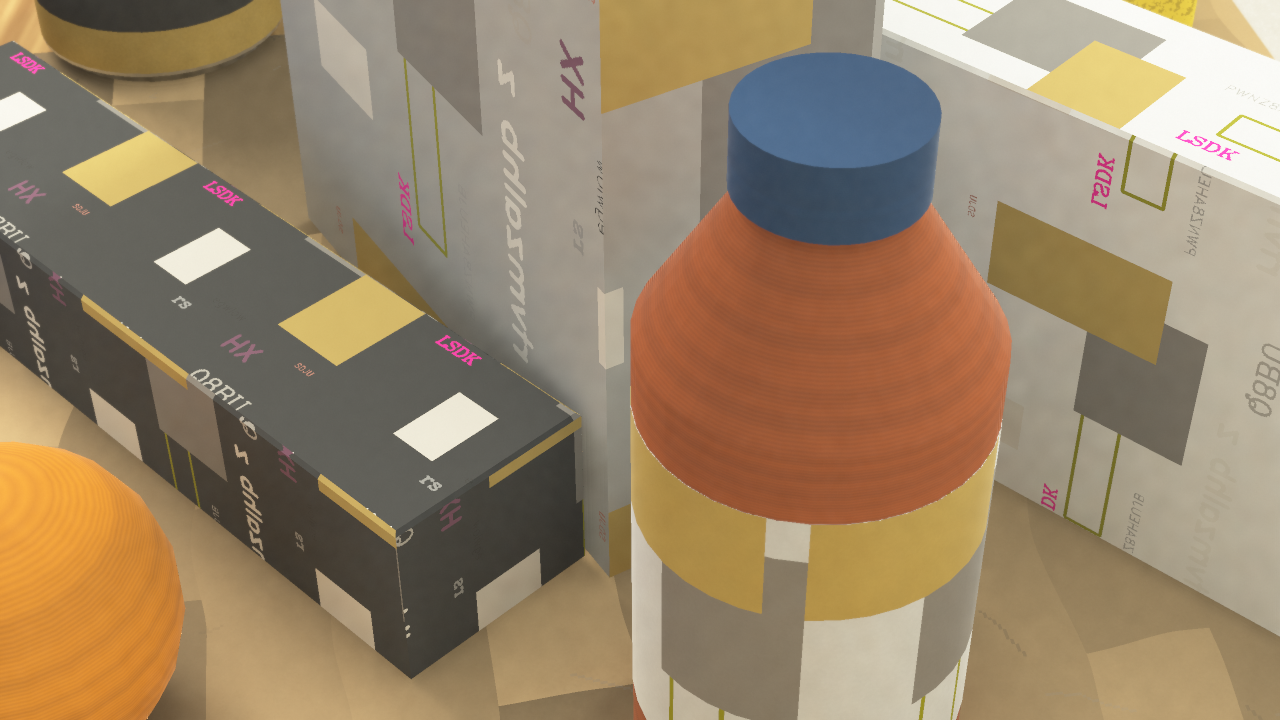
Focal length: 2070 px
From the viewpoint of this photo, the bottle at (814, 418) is 30 cm away.
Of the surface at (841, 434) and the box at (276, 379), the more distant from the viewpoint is the box at (276, 379).
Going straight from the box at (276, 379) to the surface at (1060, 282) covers 15 cm.
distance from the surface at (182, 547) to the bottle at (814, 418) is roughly 17 cm
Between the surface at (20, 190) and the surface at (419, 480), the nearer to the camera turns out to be the surface at (419, 480).
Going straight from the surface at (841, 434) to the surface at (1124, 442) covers 12 cm.
